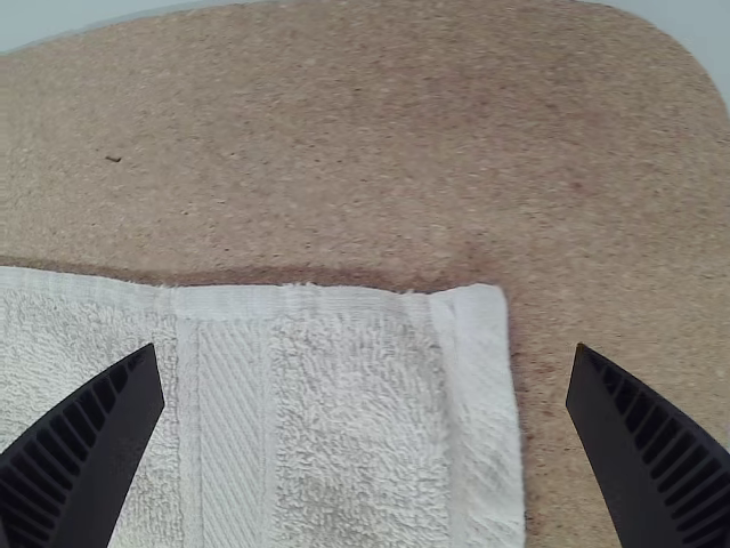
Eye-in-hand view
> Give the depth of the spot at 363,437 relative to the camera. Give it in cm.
15.4 cm.
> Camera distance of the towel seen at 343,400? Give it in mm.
155 mm.
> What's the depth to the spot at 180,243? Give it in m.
0.167 m.
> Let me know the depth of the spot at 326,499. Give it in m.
0.154 m.
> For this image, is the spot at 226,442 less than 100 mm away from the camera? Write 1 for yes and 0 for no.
0
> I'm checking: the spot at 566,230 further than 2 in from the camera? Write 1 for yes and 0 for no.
1
